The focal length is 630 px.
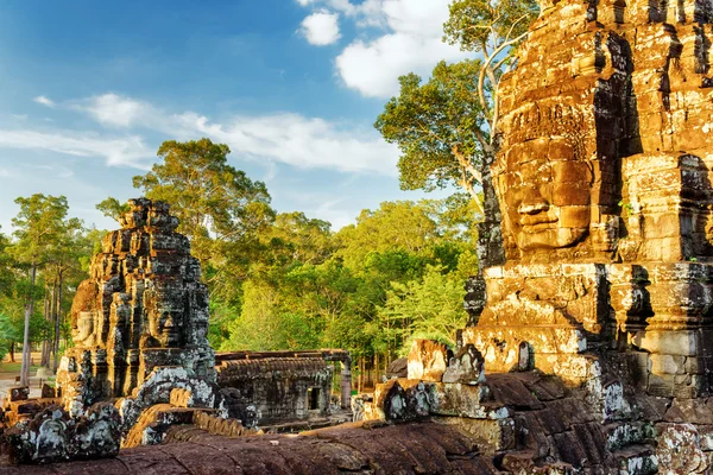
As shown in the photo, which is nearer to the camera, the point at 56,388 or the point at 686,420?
the point at 686,420

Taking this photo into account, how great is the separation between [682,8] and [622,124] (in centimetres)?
147

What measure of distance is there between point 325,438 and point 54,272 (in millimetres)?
43075

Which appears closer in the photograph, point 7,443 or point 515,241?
point 7,443

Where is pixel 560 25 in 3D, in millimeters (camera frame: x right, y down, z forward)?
(2059, -2143, 6355)

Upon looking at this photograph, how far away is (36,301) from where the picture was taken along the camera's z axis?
140 ft

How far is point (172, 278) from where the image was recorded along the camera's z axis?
453 inches

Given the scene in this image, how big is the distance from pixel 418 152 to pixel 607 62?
44.6 ft

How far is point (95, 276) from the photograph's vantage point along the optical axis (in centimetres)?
1184

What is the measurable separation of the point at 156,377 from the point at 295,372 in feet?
37.1

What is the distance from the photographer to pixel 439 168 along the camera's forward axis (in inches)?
776

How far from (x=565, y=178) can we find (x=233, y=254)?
24.5 metres

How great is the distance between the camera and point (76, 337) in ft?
37.9

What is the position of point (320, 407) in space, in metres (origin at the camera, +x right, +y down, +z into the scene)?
(-1.24, 5.84, 21.53)

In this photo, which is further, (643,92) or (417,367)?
(643,92)

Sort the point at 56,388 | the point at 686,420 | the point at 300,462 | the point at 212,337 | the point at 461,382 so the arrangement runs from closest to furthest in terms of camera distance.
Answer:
the point at 300,462 → the point at 461,382 → the point at 686,420 → the point at 56,388 → the point at 212,337

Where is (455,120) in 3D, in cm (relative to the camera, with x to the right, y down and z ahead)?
(299, -352, 1894)

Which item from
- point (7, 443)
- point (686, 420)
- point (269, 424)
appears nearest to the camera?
point (7, 443)

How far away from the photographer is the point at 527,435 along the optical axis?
433 centimetres

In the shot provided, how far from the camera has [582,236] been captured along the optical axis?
19.0 feet

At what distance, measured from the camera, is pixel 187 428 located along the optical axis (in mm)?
6348

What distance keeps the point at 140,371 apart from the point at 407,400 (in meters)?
7.90

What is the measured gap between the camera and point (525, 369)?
17.3ft
